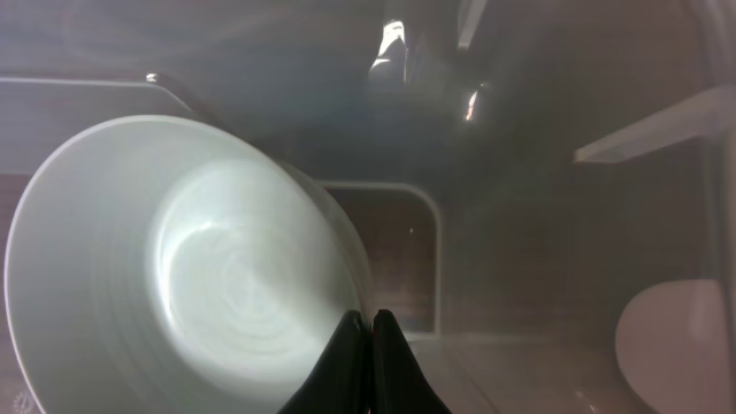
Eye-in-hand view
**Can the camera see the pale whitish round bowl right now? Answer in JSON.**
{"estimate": true}

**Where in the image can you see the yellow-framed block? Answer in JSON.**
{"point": null}

